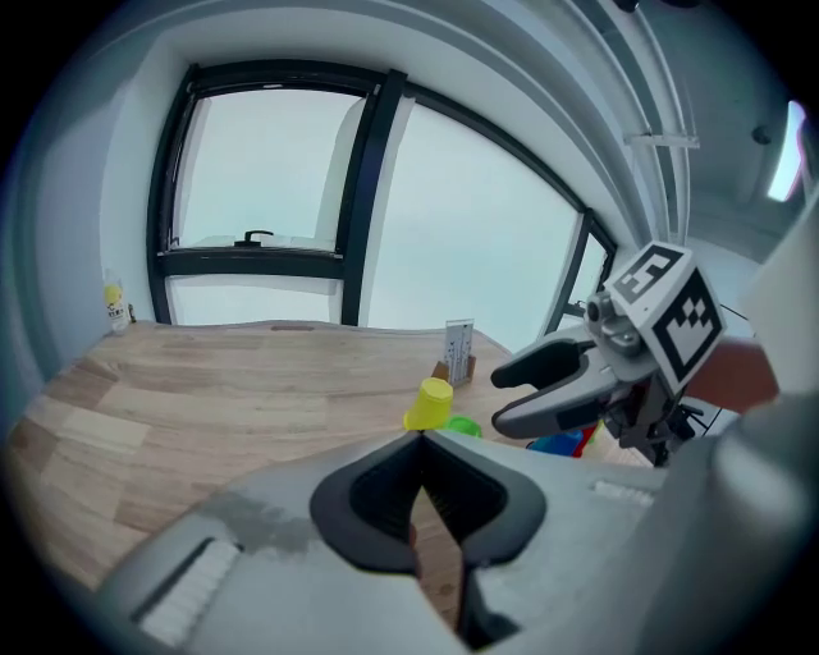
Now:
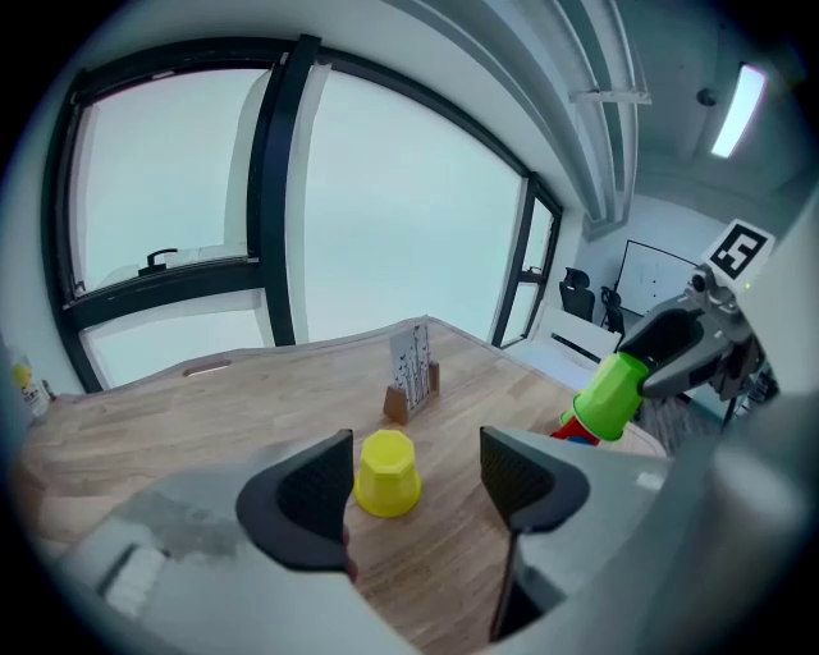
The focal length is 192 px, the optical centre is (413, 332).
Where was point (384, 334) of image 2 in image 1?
[433, 333]
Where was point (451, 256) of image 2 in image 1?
[501, 279]
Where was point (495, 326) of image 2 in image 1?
hidden
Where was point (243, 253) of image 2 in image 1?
[330, 249]
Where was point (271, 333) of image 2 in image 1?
[340, 317]
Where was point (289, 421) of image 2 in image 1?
[360, 373]
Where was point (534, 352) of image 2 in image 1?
hidden
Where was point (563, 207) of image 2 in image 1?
[617, 245]
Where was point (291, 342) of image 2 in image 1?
[357, 326]
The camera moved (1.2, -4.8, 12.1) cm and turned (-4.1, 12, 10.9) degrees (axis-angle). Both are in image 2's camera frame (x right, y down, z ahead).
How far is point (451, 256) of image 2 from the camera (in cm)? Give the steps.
Match in image 1: (501, 279)
Lens distortion: small
With the camera's turn undone = (501, 279) rotated by (4.1, -12, -10.9) degrees = (446, 256)
Disparity in x = 446 - 451 = -5 px, too small to triangulate
Depth ≈ 109.5 cm
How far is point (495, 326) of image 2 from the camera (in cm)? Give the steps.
Match in image 1: hidden, so can't triangulate
Depth ≈ 168.4 cm
